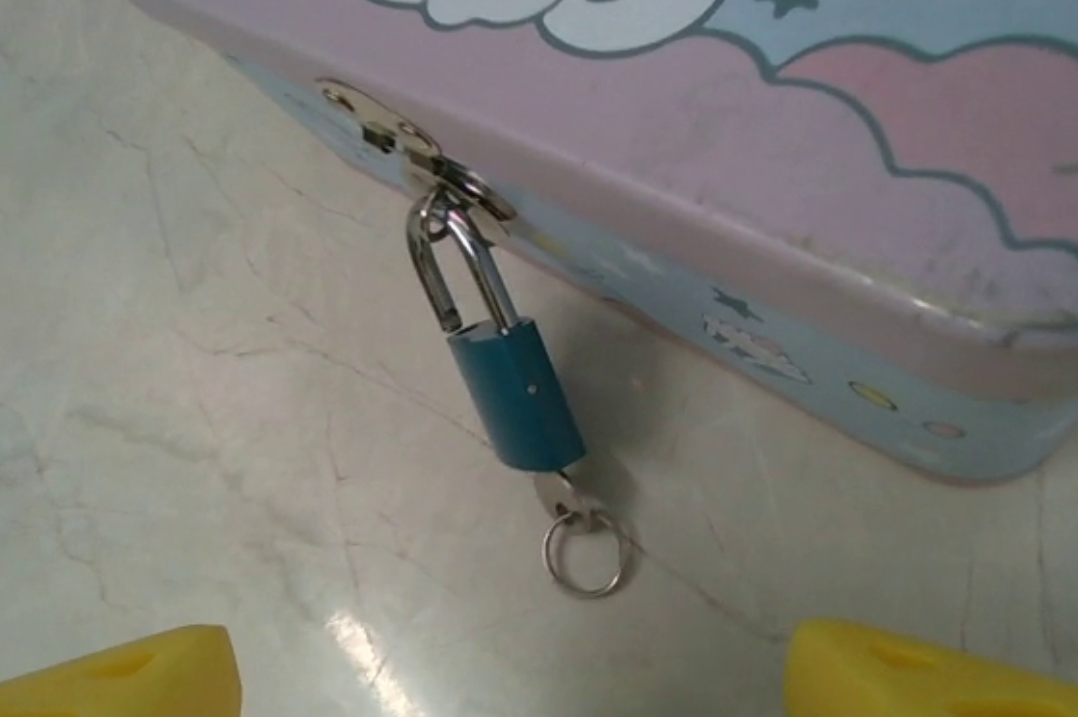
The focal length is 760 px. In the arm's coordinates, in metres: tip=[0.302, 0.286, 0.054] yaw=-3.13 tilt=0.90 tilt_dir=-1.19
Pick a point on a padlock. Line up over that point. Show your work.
Padlock: pixel (502, 361)
Where the gripper would land: (613, 663)
Error right in the picture ≈ -0.007 m
Error up in the picture ≈ 0.047 m
Picture right, in the arm's axes = (cos(yaw), sin(yaw)) = (cos(-3.13), sin(-3.13)) = (-1.000, -0.012)
Picture up, in the arm's axes = (-sin(yaw), cos(yaw)) = (0.012, -1.000)
Move = error right × picture right + error up × picture up = -0.007 × (-1.000, -0.012) + 0.047 × (0.012, -1.000) = (0.008, -0.047) m
New position = tip + move = (0.302, 0.286) + (0.008, -0.047) = (0.310, 0.239) m
Length of the move = √(0.008² + (-0.047)²) = 0.048 m
Lined up already (within 0.02 m)? 0.048 ≥ 0.02, so no
